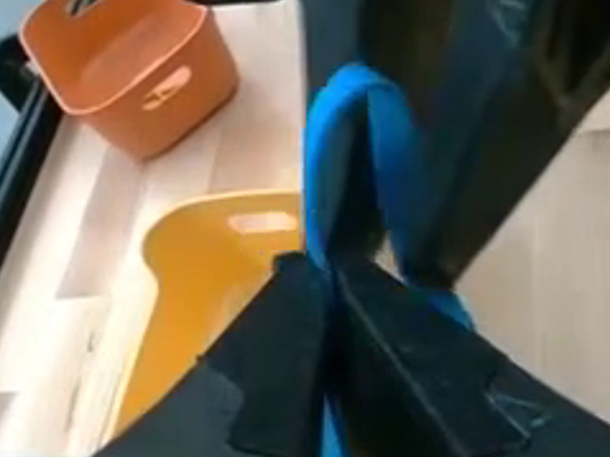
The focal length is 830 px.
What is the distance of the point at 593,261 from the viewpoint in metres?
0.34

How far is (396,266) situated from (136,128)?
14.72 inches

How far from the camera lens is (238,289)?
40.3cm

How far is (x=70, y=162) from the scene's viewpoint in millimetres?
533

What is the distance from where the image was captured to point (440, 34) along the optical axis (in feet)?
0.51

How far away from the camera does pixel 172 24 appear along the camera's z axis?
0.56 m

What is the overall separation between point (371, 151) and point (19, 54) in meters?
0.52

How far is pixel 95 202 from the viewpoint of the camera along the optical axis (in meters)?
0.50

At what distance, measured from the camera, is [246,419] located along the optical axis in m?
0.07

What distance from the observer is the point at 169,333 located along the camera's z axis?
382 millimetres

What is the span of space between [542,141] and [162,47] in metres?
0.47

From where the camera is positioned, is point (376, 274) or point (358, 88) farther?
point (358, 88)

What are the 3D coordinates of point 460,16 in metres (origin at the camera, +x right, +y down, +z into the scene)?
(0.023, -0.031, 0.121)

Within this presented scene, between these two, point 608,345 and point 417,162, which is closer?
point 417,162

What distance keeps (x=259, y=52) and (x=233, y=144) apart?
7.3 cm

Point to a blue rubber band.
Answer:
(353, 177)

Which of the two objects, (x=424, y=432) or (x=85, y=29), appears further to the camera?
(x=85, y=29)

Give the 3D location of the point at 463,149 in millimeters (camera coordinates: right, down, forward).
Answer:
(22, -11, 117)
